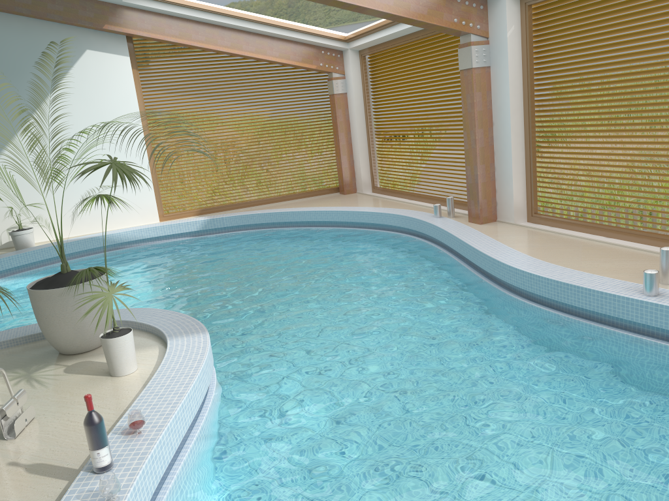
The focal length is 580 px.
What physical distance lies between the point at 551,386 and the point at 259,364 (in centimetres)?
240

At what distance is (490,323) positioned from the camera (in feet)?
17.8

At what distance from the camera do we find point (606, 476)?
3.14 m

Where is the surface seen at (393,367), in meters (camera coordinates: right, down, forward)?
(0.48, 0.96, 4.73)

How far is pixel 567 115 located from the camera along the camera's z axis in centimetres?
750

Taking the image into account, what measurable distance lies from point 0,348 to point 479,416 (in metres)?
4.39

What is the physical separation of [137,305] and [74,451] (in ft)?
12.7

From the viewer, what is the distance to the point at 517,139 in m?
7.93

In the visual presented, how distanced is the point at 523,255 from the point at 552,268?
1.93 feet

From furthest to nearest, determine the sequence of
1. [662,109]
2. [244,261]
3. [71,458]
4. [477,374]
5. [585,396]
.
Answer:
[244,261] → [662,109] → [477,374] → [585,396] → [71,458]

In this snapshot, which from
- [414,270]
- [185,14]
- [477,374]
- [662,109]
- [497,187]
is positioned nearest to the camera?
[477,374]

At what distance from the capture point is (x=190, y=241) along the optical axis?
10.9 m

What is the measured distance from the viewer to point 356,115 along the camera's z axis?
40.6ft

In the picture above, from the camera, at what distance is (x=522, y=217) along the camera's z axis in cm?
820

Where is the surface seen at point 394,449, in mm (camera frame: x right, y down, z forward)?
(371, 1238, 3595)

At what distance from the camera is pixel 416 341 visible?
5194 millimetres

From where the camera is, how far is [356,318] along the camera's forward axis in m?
5.95

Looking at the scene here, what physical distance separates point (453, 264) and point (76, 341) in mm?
4543

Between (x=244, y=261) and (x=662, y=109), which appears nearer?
(x=662, y=109)

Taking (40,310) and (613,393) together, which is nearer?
(613,393)

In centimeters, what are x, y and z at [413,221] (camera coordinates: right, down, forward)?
(125, -46, 911)

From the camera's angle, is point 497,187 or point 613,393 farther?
point 497,187

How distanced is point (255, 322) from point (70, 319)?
1883mm
